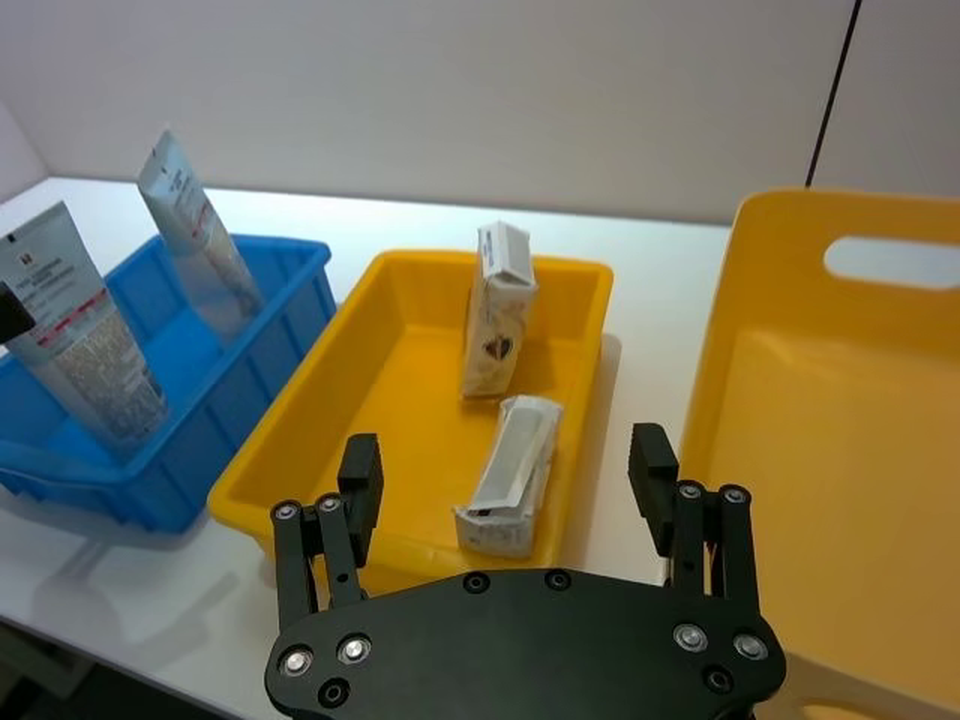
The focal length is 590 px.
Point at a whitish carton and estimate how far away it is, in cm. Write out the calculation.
Pixel: (510, 473)
Opposite edges: (488, 554), (526, 395)
Apparent size = sqrt((526 - 488)**2 + (554 - 395)**2) = 163 px
True size ~ 7.4 cm
Distance from the camera = focal length * true size / apparent size = 590 * 7.4 / 163 = 26.8 cm
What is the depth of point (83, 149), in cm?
75.6
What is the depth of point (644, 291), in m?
0.496
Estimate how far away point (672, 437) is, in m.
0.390
